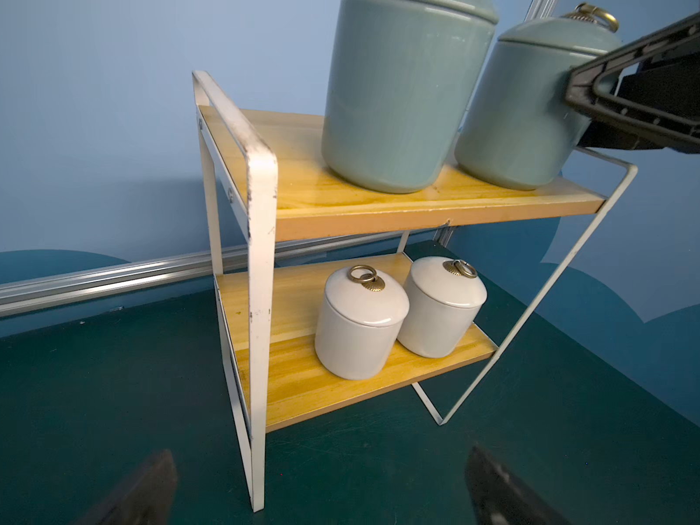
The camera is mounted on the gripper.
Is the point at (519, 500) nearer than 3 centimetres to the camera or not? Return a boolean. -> false
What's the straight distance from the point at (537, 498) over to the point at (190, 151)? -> 50.0 centimetres
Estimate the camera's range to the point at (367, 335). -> 23.4 centimetres
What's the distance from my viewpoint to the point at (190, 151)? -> 42.5 centimetres
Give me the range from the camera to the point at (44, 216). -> 35.2 centimetres
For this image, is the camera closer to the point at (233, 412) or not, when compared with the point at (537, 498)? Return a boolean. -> false
